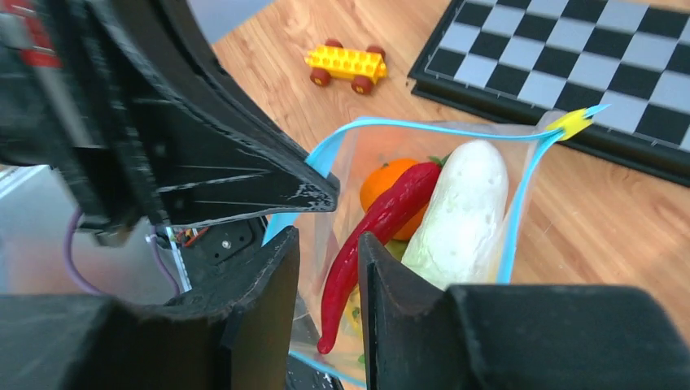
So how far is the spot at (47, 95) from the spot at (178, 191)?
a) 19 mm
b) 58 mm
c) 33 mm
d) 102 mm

b)

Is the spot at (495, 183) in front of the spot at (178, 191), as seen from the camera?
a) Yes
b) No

b)

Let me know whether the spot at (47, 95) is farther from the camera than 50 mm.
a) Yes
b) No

a)

